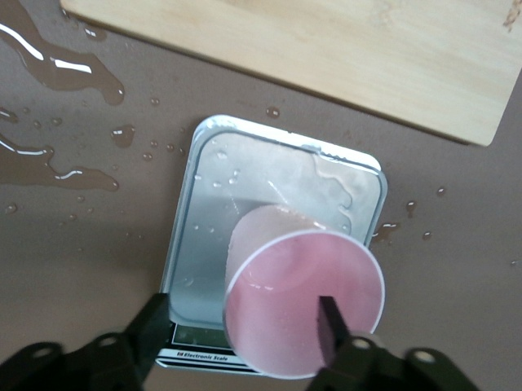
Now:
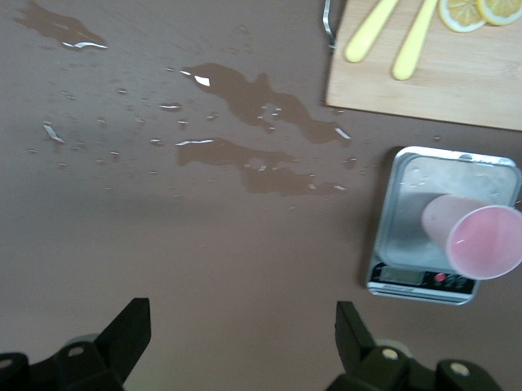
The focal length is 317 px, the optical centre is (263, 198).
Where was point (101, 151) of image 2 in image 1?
out of view
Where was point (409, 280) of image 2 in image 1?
[221, 344]
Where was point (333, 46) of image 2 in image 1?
out of view
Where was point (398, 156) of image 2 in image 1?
[199, 130]
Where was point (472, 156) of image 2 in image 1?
[321, 146]
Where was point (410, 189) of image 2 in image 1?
[213, 190]
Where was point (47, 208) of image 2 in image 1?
out of view
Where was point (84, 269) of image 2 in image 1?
out of view
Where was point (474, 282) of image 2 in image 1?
hidden
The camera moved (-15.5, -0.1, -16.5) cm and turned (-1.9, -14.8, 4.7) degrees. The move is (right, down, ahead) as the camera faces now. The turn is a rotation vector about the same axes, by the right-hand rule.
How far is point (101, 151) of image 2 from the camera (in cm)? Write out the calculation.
Same point in image 1: out of view, so can't triangulate
Depth by eye ≈ 42.0 cm
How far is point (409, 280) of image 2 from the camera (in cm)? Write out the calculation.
Same point in image 1: (221, 344)
Lens distortion: small
Corrected for the turn = (221, 344) rotated by (1.9, 14.8, -4.7) degrees = (315, 332)
Parallax in x = 315 - 409 = -94 px
Pixels from centre = 315 - 263 = 52 px
Depth = (focal length * move right - pixels from centre * move ahead) / parallax = (317 * (-15.5) - 52 * (-16.5)) / (-94) = (-4913.5 - (-858)) / (-94) = -4055.5 / (-94) = 43.1 cm
